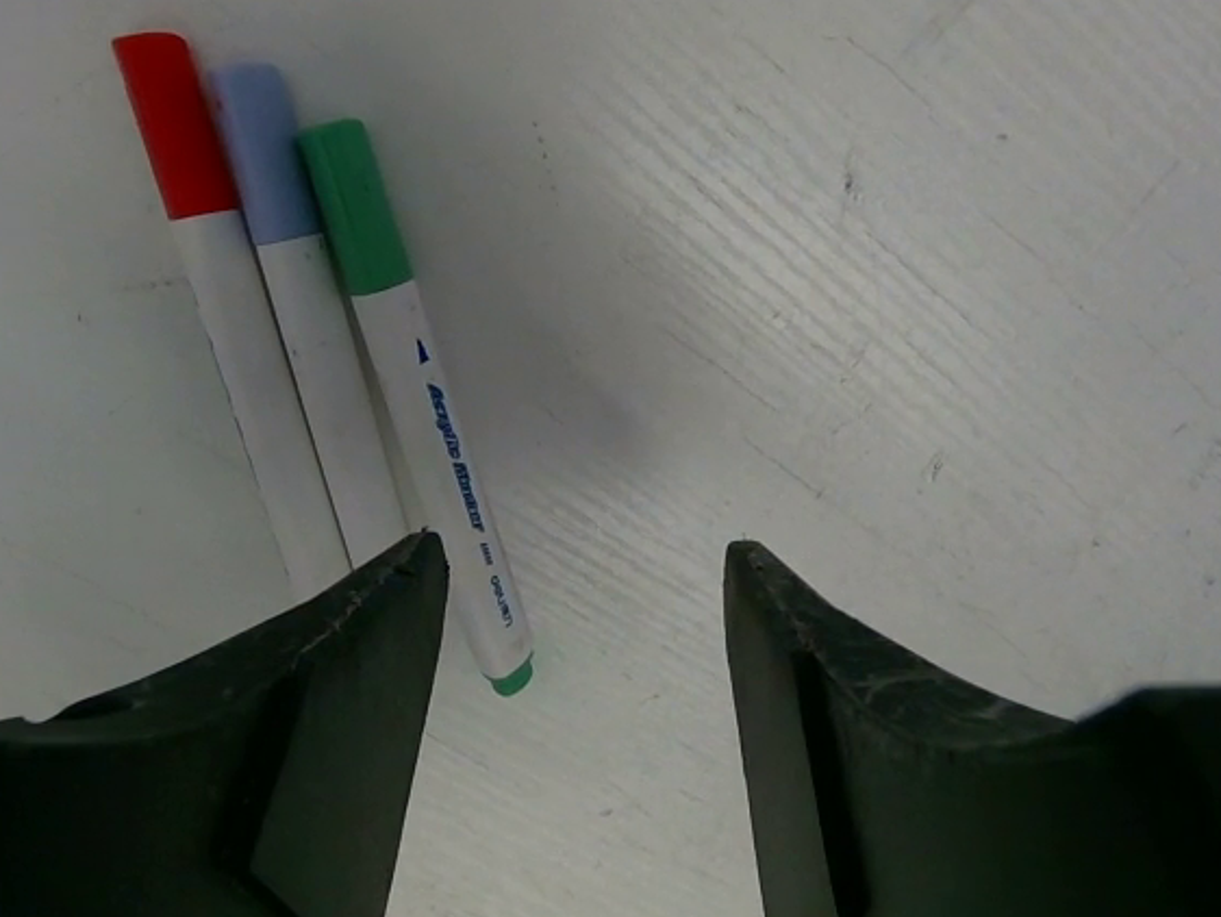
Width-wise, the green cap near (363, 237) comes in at 1.2 cm.
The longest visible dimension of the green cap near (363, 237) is 3.0 cm.
